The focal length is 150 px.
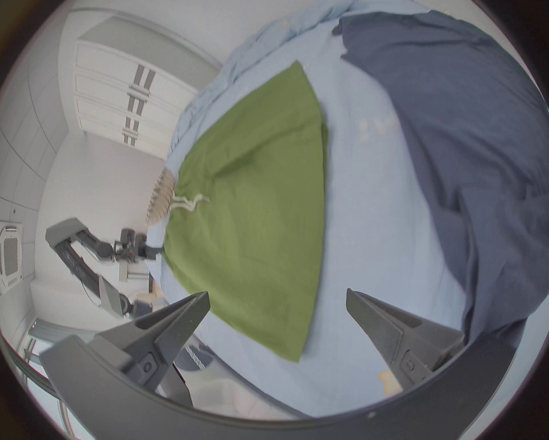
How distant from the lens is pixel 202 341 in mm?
234

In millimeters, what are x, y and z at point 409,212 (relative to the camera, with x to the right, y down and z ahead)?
(109, -7, 93)

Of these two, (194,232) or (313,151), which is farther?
(194,232)

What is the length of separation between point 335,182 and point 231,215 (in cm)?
16.8

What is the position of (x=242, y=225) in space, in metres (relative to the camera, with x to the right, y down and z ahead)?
(-0.046, 0.007, 0.218)

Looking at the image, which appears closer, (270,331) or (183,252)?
(270,331)

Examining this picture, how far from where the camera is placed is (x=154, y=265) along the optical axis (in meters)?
0.612

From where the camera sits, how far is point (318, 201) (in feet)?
0.484

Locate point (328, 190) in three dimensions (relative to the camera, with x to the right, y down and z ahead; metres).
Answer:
(0.056, -0.031, 0.145)

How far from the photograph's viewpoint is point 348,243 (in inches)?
4.82

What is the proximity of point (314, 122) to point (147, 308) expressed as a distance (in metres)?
0.651

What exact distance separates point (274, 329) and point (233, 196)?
20.7 centimetres

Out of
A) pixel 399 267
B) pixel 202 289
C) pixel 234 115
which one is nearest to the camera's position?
pixel 399 267

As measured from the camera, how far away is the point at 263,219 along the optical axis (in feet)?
0.638

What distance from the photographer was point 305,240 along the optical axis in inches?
5.91

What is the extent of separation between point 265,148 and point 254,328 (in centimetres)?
24.4

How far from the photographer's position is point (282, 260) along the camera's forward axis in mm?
162

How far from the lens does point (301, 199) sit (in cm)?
16.2

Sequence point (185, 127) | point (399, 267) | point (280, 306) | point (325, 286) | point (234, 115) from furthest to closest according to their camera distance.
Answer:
point (185, 127) → point (234, 115) → point (280, 306) → point (325, 286) → point (399, 267)

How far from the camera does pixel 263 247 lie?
18.4 cm

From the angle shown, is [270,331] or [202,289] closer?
[270,331]

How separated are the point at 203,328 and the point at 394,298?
318mm

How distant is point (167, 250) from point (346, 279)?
0.459 metres
